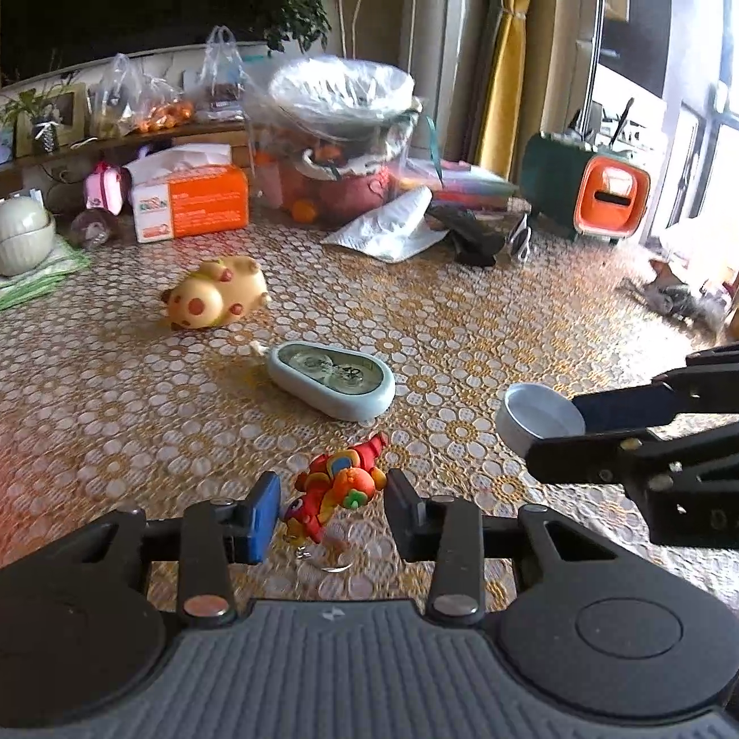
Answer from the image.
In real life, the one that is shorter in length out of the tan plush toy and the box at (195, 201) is the tan plush toy.
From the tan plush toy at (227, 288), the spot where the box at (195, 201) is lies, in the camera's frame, 7.5 cm left, 13.0 cm up and 13.2 cm forward.
